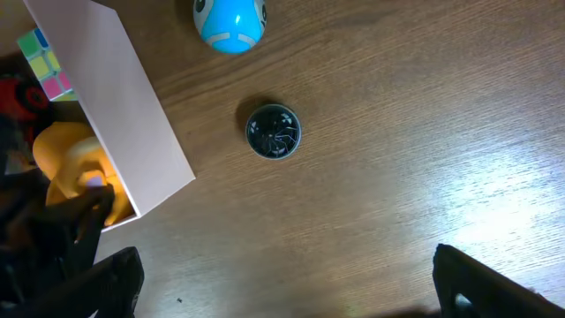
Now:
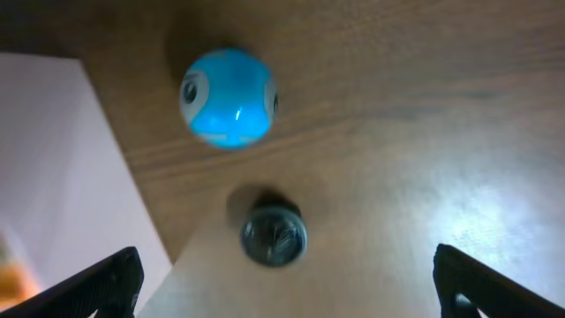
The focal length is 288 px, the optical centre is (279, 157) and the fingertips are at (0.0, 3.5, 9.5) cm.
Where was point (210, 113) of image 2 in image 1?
[215, 16]
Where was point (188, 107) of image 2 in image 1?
[199, 16]
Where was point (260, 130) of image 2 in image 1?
[256, 32]
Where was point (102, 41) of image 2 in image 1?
out of view
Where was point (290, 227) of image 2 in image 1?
[286, 118]
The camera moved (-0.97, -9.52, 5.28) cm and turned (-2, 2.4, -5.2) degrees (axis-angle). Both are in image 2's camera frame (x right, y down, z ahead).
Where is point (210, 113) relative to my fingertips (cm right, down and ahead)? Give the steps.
Same point in image 1: (215, 16)
Lens distortion: small
Without the rotation = (215, 16) rotated by (2, -2.4, 5.2) degrees = (215, -4)
Parallax in y = -4 - 113 = -117 px
Pixels from centre = -4 - 157 = -161 px
Depth = (focal length · move down - pixels from centre · move ahead) / parallax = (288 · (-9.52) - (-161) · 5.28) / (-117) = (-2741.76 - (-850.08)) / (-117) = -1891.68 / (-117) = 16.2 cm
Right of the camera = (x - centre x) · depth / focal length = (210 - 279) · 16.2 / 288 = -3.9 cm
Down from the camera = (y - centre y) · depth / focal length = (113 - 157) · 16.2 / 288 = -2.5 cm
Offset = (right, down, depth) - fingertips = (-3.9, -2.5, 16.2) - (0.0, 3.5, 9.5) = (-3.9, -6.0, 6.7) cm
Between the fingers? no
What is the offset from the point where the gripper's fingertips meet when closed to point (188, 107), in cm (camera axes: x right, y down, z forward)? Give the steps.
Same point in image 1: (199, 16)
Lens distortion: small
Without the rotation = (199, 16) rotated by (2, -2.4, 5.2) degrees = (198, -6)
Parallax in y = -6 - 107 = -113 px
Pixels from centre = -6 - 157 = -163 px
Depth = (focal length · move down - pixels from centre · move ahead) / parallax = (288 · (-9.52) - (-163) · 5.28) / (-113) = (-2741.76 - (-860.64)) / (-113) = -1881.12 / (-113) = 16.6 cm
Right of the camera = (x - centre x) · depth / focal length = (188 - 279) · 16.6 / 288 = -5.2 cm
Down from the camera = (y - centre y) · depth / focal length = (107 - 157) · 16.6 / 288 = -2.9 cm
Offset = (right, down, depth) - fingertips = (-5.2, -2.9, 16.6) - (0.0, 3.5, 9.5) = (-5.2, -6.4, 7.1) cm
Between the fingers? no
